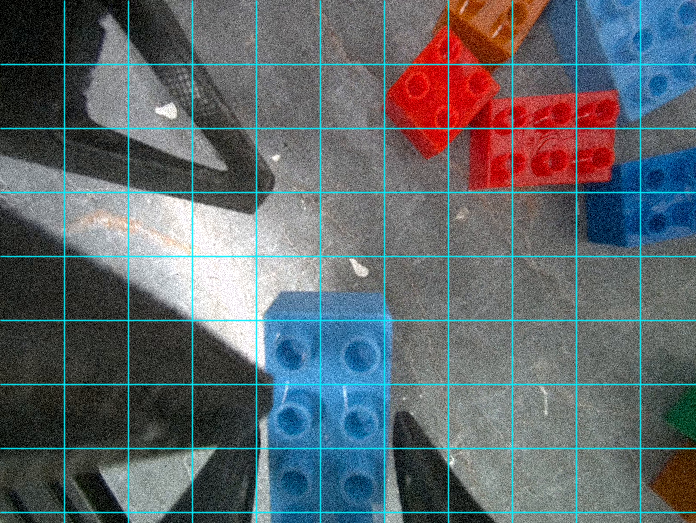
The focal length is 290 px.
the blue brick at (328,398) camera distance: 7.3 centimetres
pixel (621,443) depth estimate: 16.5 centimetres
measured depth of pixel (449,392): 15.9 centimetres
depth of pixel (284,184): 14.0 centimetres
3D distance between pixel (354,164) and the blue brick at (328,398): 10.1 centimetres
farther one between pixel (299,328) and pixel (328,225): Pixel (328,225)
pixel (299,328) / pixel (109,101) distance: 14.8 centimetres
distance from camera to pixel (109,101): 13.2 centimetres
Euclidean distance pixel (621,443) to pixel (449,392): 9.3 centimetres
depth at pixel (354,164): 14.0 centimetres
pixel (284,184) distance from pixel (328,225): 2.8 centimetres
